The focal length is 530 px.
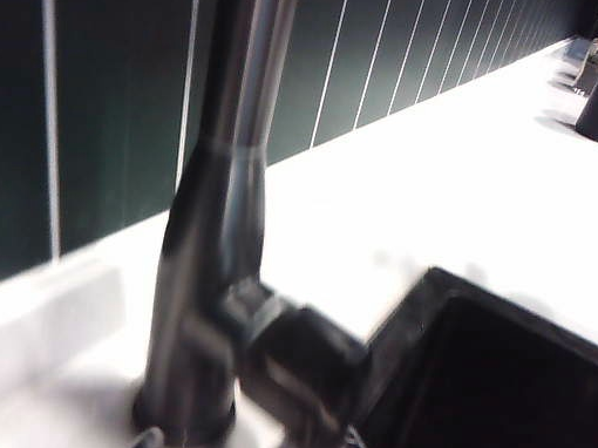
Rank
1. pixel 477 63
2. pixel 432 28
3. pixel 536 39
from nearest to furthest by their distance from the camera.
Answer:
pixel 432 28
pixel 477 63
pixel 536 39

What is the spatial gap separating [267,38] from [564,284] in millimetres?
382

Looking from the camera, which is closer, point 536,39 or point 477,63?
point 477,63

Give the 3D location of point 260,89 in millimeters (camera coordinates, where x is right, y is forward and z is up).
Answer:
(-12, 171, 43)

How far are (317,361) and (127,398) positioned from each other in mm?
123

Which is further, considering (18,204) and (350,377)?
(18,204)

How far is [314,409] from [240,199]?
7.5cm

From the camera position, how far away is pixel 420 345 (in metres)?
0.35

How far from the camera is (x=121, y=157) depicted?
25.3 cm

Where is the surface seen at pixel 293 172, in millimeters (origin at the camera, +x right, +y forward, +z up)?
(-4, 400, 38)

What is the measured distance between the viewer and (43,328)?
0.24 meters

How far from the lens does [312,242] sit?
1.376ft

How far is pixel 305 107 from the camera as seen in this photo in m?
0.39

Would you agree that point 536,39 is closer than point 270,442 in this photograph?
No

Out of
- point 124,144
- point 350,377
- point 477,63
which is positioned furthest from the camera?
point 477,63

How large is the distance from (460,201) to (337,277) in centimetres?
22.2

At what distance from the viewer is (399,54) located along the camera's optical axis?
49.7 centimetres

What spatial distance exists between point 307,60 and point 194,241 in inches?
8.35

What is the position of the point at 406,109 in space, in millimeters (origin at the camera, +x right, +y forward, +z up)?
(117, 584, 125)

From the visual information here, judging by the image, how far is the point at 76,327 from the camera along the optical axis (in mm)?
256

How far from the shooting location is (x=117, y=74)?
9.08 inches

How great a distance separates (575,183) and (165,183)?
0.56 meters

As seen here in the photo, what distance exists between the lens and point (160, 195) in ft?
0.95
